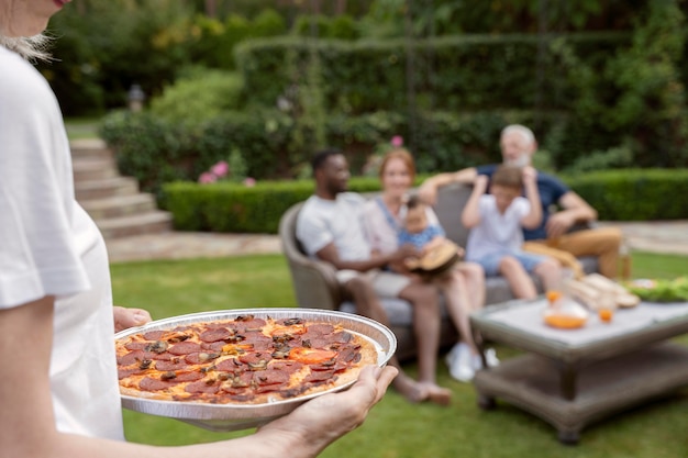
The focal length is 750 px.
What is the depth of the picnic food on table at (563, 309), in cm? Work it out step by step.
Edge pixels: (543, 313), (588, 313)
True span ≈ 22.5 cm
Span in pixels = 588 - 543 = 45 px
Distance = focal length * true span / span in pixels = 750 * 22.5 / 45 = 375.0 cm
